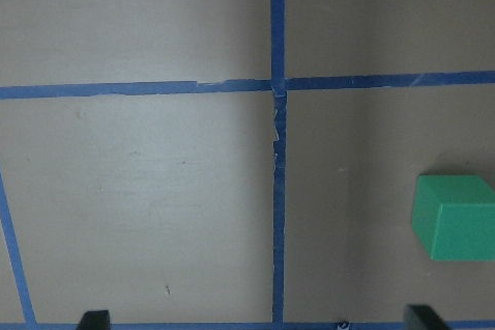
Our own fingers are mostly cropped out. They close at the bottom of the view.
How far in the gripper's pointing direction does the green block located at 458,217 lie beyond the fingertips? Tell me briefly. 0.191 meters ahead.
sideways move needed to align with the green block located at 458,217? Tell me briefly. 0.163 meters to the right, roughly.
